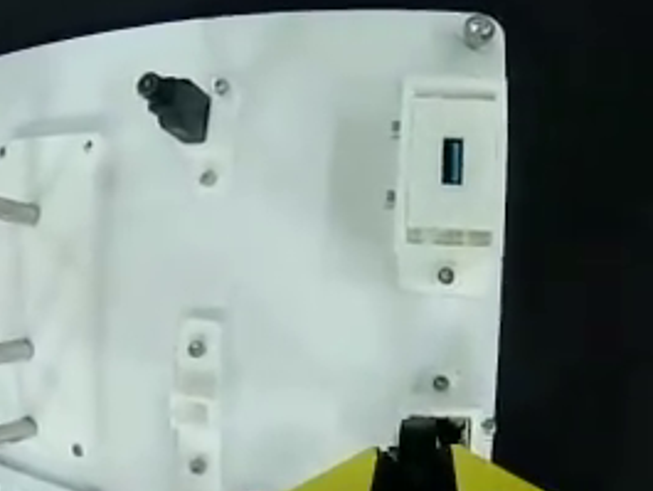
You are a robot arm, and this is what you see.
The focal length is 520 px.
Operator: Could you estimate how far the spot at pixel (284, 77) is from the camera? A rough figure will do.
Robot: approximately 7 inches
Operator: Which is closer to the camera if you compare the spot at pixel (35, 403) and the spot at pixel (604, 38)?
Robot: the spot at pixel (604, 38)
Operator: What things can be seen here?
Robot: A white board, screws, metal rods, a black connector, a rectangular port and yellow gripper fingers are in view.
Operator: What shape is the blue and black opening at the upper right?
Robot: It is a narrow upright rectangle.
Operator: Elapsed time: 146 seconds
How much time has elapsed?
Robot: 146 seconds
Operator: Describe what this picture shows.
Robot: A gripper with yellow fingers is at the lower edge of a white board fitted with screws, metal rods, a black connector and a port, against a dark background.
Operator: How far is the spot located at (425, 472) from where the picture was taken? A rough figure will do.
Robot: approximately 4 inches
